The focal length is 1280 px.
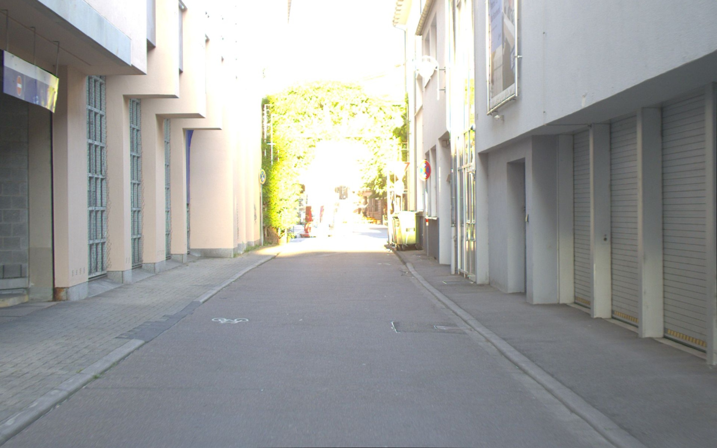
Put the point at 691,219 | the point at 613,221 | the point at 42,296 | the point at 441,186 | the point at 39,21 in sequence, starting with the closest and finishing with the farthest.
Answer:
the point at 691,219
the point at 39,21
the point at 613,221
the point at 42,296
the point at 441,186

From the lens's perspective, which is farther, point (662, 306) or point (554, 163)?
point (554, 163)

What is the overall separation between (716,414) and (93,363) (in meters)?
5.92

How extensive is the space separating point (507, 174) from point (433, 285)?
3205 millimetres

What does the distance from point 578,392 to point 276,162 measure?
43967mm

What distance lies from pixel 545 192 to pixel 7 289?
8.31 m

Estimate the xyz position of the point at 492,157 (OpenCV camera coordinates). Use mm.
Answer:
(2690, -1223, 25317)

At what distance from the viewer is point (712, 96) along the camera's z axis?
12.9m

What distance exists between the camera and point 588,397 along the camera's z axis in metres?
10.5

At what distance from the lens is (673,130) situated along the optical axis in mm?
14336

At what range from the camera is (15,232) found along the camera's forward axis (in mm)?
19231

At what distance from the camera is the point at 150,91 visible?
2467cm

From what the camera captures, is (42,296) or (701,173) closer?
(701,173)

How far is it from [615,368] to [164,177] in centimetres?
1848

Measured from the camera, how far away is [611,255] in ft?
55.9

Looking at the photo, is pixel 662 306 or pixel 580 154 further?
pixel 580 154

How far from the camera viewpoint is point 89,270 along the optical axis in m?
20.2

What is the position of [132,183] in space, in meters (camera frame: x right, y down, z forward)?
(-4.32, -0.69, 24.68)

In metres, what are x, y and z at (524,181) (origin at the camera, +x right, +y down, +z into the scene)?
(2.97, -0.67, 22.56)

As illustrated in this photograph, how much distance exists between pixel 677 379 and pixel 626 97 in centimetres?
323

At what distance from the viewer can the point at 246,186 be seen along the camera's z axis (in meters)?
38.9

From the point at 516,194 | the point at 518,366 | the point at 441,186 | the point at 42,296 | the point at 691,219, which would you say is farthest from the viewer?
the point at 441,186

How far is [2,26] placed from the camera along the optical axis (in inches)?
597
